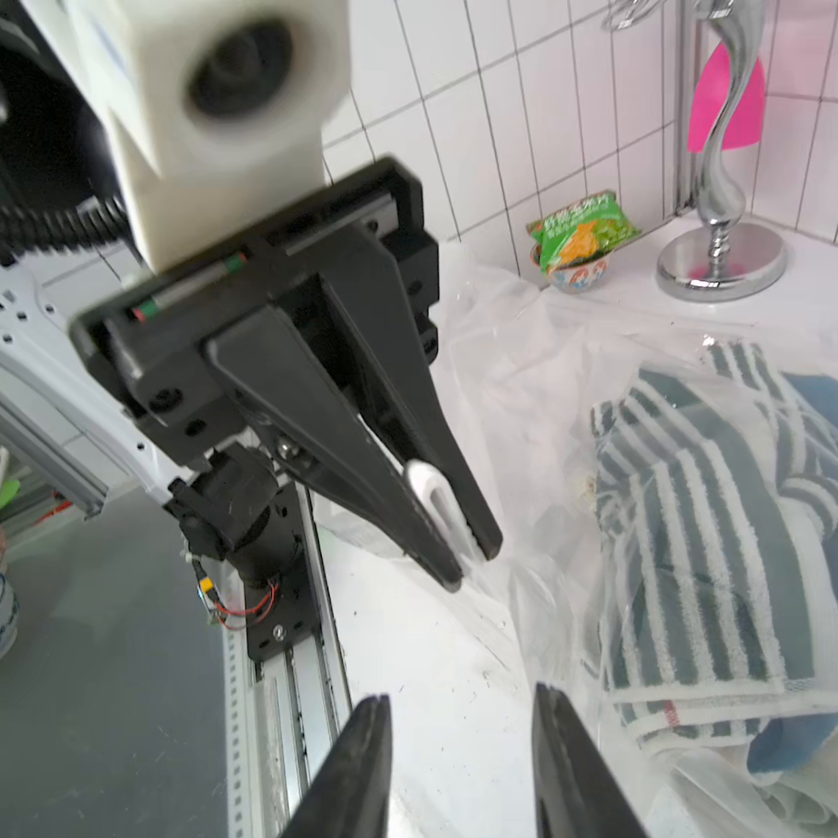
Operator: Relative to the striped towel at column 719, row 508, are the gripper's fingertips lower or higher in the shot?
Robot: lower
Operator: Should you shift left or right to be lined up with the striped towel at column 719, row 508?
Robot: right
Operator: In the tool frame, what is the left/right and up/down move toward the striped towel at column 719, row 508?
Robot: right: 150 millimeters; down: 73 millimeters
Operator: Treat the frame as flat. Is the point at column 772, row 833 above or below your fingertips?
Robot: below
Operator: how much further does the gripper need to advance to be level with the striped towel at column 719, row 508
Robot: around 179 millimeters
